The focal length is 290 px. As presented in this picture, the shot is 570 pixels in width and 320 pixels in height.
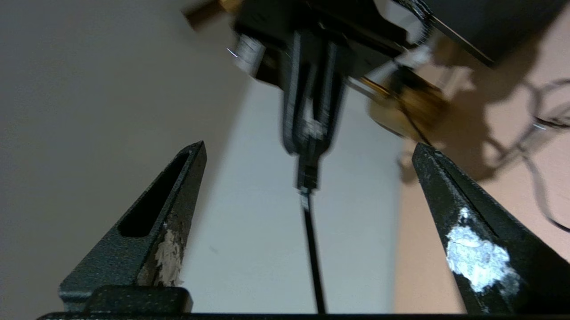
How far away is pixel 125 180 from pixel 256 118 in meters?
0.229

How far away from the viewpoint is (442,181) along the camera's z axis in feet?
0.333

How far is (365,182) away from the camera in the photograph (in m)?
0.588

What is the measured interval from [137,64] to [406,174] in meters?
0.558

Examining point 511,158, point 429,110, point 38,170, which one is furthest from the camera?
point 429,110

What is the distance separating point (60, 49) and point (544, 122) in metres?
0.684

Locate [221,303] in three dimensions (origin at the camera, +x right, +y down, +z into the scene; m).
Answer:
(-0.085, 0.185, 0.383)

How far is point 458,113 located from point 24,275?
70.4 cm

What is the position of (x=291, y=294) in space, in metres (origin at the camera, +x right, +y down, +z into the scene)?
(0.009, 0.195, 0.433)

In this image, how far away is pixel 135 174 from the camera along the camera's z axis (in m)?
0.386

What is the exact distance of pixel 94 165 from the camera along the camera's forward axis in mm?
366

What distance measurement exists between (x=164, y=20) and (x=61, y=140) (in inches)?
10.04

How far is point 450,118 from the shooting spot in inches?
22.96

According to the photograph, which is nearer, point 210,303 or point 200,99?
point 210,303

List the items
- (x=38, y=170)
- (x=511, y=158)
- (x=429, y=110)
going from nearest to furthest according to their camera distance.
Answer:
(x=38, y=170)
(x=511, y=158)
(x=429, y=110)

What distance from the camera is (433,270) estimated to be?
1.610 feet

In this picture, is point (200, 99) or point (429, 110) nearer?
point (200, 99)

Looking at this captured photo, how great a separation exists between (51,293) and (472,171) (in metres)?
0.613

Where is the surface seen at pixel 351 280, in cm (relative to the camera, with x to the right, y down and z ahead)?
(11.1, 19.9, 49.3)

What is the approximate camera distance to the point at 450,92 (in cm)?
60.9

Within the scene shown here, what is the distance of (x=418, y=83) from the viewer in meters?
0.588

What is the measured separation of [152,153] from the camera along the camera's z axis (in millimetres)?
405
